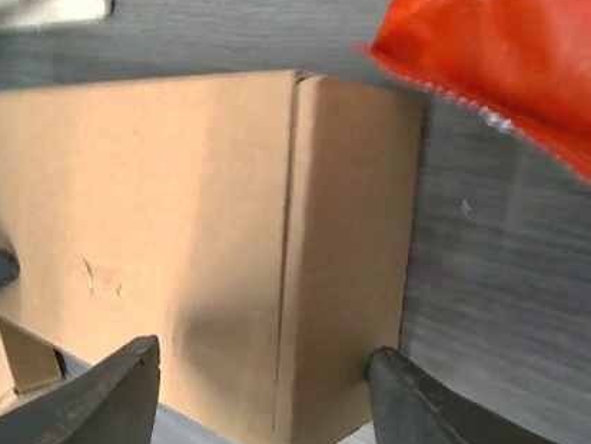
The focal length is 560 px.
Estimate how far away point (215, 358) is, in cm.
14.2
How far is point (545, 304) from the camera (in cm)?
13.6
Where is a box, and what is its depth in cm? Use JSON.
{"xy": [221, 215], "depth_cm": 13.4}
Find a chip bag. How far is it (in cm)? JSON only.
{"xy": [587, 47], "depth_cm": 10.7}
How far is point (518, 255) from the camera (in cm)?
13.9
